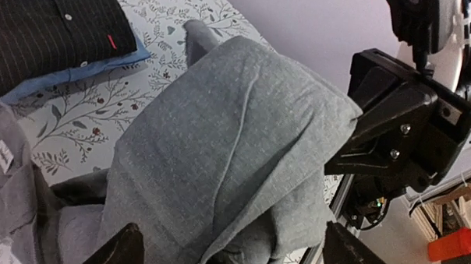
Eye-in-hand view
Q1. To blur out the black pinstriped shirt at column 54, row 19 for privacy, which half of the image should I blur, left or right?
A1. Left

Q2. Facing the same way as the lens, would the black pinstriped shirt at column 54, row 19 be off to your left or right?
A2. Left

